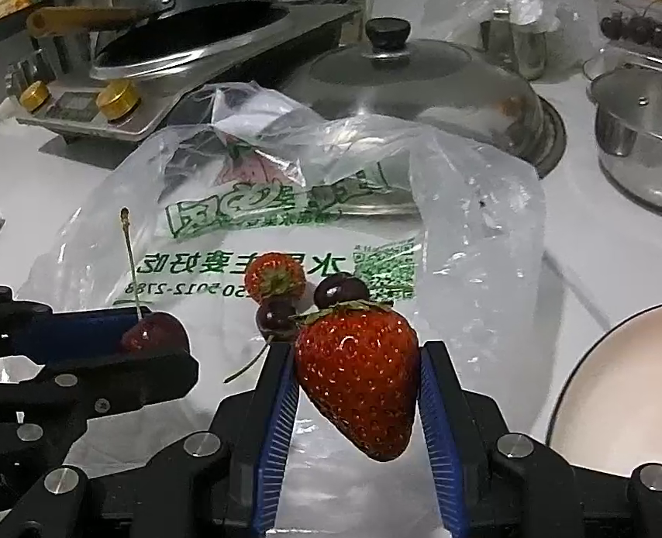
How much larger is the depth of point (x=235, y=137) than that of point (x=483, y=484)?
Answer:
Approximately 256 mm.
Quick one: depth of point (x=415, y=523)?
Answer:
Roughly 174 mm.
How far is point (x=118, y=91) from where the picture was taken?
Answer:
Looks like 380 mm.
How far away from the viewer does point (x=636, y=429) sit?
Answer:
Its depth is about 172 mm.
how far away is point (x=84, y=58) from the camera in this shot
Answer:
Roughly 1049 mm.
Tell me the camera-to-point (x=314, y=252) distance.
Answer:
I'd say 316 mm.
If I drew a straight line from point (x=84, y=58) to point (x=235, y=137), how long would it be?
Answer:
Looks like 1030 mm.
